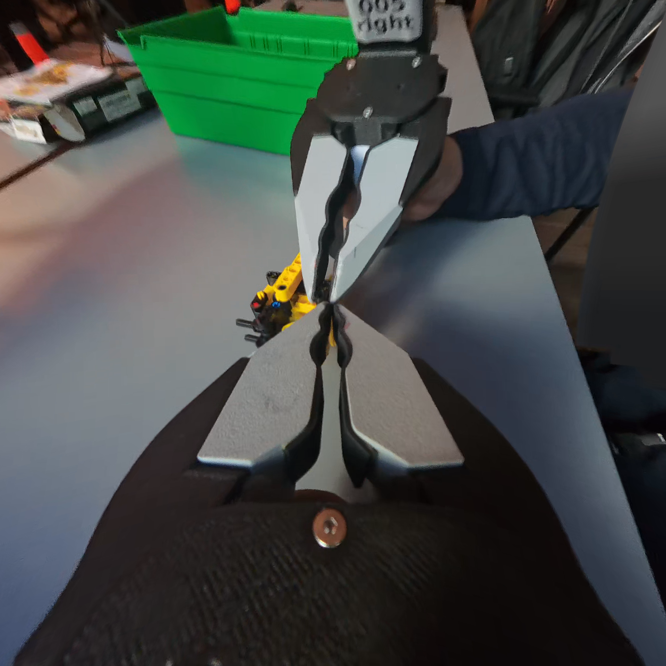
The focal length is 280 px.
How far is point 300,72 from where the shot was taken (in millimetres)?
287

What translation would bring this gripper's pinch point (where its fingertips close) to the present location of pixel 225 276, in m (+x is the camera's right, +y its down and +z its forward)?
(-0.093, -0.034, 0.091)

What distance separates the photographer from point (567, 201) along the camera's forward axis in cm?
28.9

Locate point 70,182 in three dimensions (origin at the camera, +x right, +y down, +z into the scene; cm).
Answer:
(-30.5, -17.5, 32.5)

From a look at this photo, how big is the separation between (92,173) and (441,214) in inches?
16.21

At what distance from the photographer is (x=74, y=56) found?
3.00 m

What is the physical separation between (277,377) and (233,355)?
12.3cm

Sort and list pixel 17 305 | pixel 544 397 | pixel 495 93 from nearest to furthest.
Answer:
1. pixel 544 397
2. pixel 17 305
3. pixel 495 93

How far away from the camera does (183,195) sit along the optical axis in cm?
31.4

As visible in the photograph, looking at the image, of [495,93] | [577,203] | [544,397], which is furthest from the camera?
[495,93]

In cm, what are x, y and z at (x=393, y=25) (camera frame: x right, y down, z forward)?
(3.3, -16.9, 15.4)

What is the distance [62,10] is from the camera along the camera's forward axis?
3378mm

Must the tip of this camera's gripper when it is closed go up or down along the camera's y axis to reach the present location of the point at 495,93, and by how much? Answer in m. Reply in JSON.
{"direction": "up", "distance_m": 0.639}

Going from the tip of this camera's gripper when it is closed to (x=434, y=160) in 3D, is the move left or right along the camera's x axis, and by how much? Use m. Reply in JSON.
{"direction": "right", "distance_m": 0.055}

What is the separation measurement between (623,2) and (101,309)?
1.18m

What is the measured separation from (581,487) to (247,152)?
0.47 meters

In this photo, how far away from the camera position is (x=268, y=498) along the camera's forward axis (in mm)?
57

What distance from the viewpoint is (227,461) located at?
0.211ft

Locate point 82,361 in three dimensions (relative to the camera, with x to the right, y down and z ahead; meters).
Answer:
(-0.174, 0.020, 0.194)

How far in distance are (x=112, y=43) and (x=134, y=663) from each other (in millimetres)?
3392

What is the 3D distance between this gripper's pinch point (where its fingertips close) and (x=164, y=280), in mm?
171

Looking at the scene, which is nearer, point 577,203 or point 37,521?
point 37,521

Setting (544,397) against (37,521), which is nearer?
(37,521)

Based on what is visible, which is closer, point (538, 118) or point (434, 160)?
point (434, 160)

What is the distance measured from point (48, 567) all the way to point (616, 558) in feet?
0.90

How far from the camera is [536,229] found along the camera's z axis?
4.790 feet

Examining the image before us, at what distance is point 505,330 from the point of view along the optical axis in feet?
0.71
